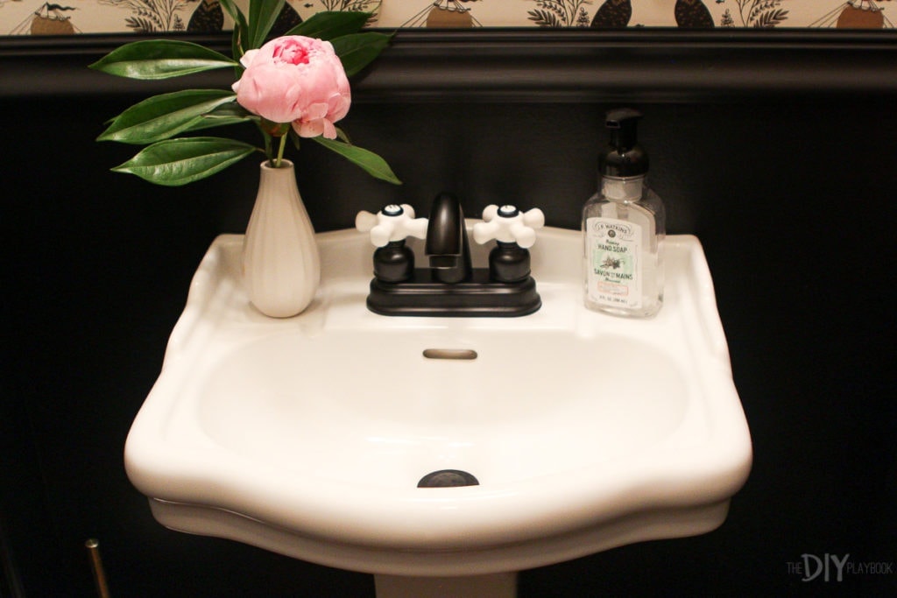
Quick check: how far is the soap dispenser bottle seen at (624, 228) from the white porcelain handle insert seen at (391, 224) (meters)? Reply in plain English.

That's roughly 0.21 metres.

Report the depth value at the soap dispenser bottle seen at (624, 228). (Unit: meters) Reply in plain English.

Estimated at 1.18 metres.

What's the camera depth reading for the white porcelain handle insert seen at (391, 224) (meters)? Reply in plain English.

Its depth is about 1.22 metres.

